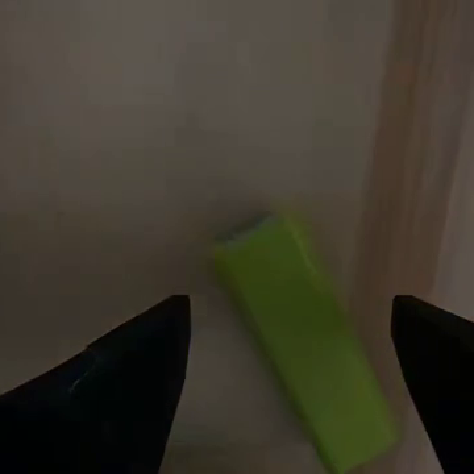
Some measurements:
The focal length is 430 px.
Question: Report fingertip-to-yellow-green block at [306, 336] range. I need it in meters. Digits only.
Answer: 0.007

